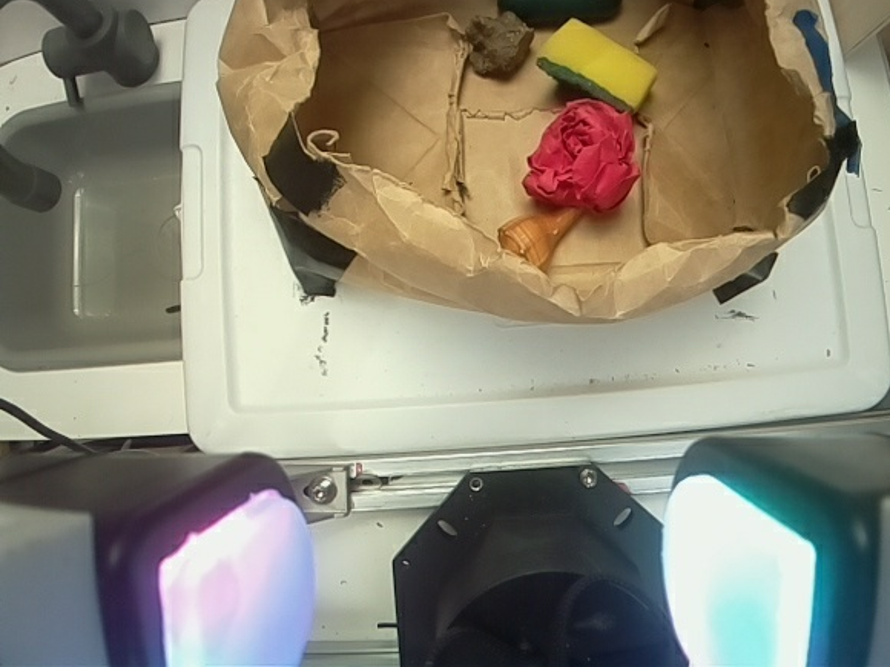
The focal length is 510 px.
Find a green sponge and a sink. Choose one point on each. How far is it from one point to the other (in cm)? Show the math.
Green sponge: at (597, 63), depth ≈ 26.1 cm
Sink: at (85, 238), depth ≈ 38.1 cm
Gap in the image plane ≈ 37.7 cm
Depth gap = 38.1 − 26.1 = 12.0 cm
Total distance = √(gap in the image plane² + depth gap²) = √(37.7² + 12.0²) = 39.6 cm
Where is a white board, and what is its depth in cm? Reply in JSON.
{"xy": [508, 374], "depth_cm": 28.7}
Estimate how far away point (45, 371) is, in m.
0.32
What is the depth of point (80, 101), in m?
0.33
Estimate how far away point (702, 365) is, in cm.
28.3
